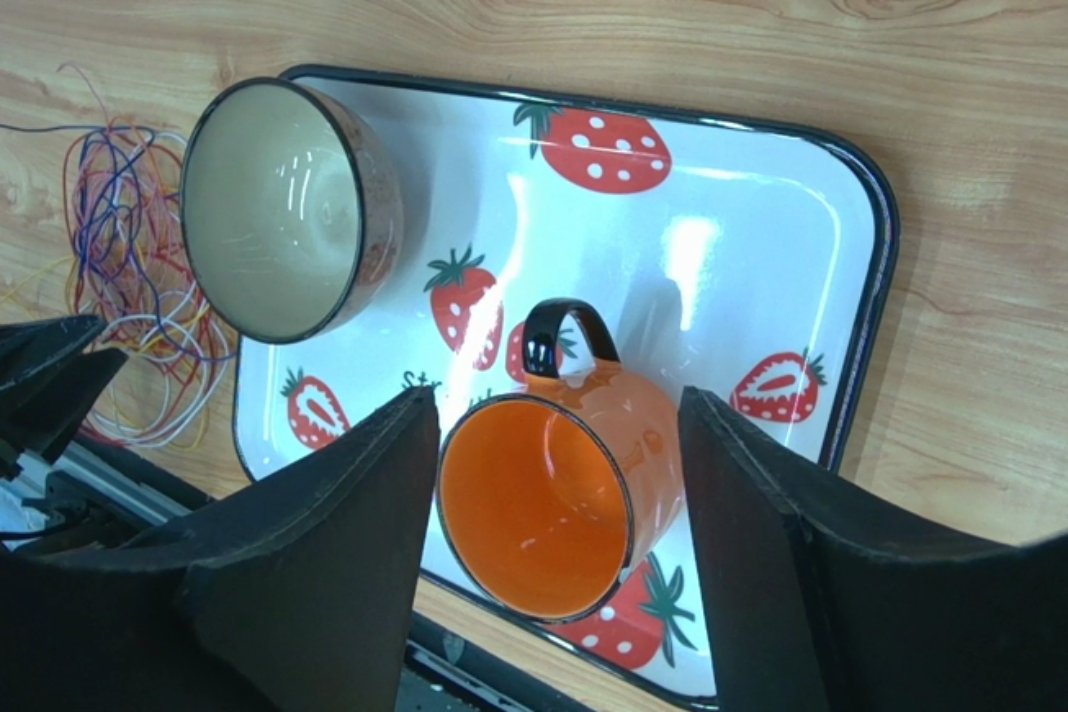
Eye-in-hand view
Q: The strawberry-print tray at pixel (695, 220) won't move. To reach it, does the orange mug go up or down in the image?
A: Up
Q: width of the orange mug more than 17 cm?
A: Nope
Q: Direction in the image for moving the orange mug to the beige bowl at pixel (288, 182)? Answer up or down.
A: Up
Q: right or left: where does the beige bowl at pixel (288, 182) have to go to get to the orange mug?
A: Right
Q: Quick one: in the image, is the beige bowl at pixel (288, 182) right of the strawberry-print tray at pixel (695, 220) or left of it?
A: Left
